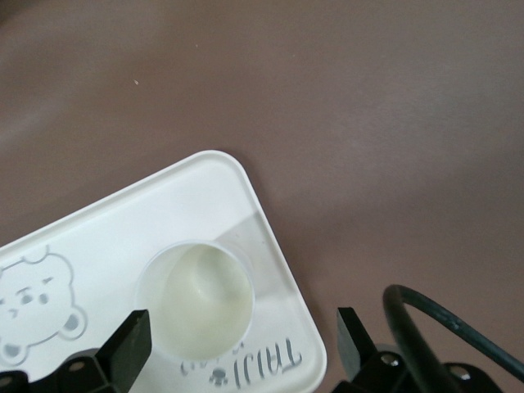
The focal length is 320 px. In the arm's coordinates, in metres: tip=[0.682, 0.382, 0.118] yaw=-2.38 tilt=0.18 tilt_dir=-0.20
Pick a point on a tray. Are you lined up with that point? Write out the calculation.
Tray: pixel (122, 237)
Spot straight below the gripper: (264, 270)
Gap right in the image ≈ -0.129 m
Gap up in the image ≈ 0.030 m
Image right, in the arm's axes = (cos(yaw), sin(yaw)) = (cos(-2.38), sin(-2.38)) = (-0.724, -0.690)
Image up, in the arm's axes = (-sin(yaw), cos(yaw)) = (0.690, -0.724)
Move = gap right * image right + gap up * image up = -0.129 * (-0.724, -0.690) + 0.030 * (0.690, -0.724) = (0.114, 0.067) m
New position = tip + move = (0.682, 0.382) + (0.114, 0.067) = (0.796, 0.449) m
Length of the move = sqrt(0.114^2 + 0.067^2) = 0.132 m
Lined up (within 0.02 m)? 0.132 >= 0.02, so no
